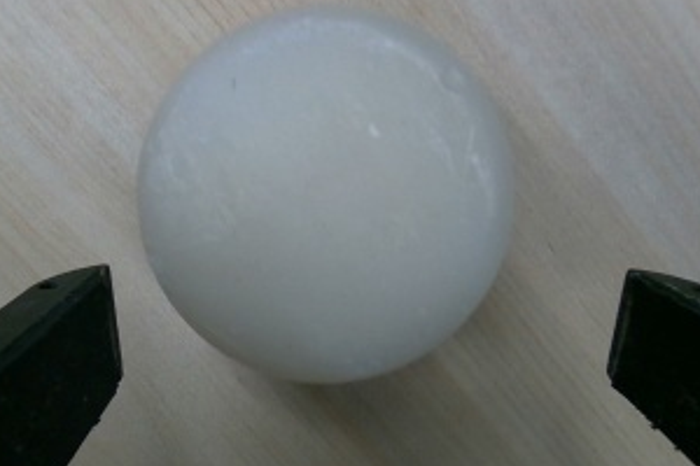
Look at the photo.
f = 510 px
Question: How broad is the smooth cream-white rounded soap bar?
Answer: 61 mm

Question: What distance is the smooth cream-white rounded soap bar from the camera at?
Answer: 79 mm

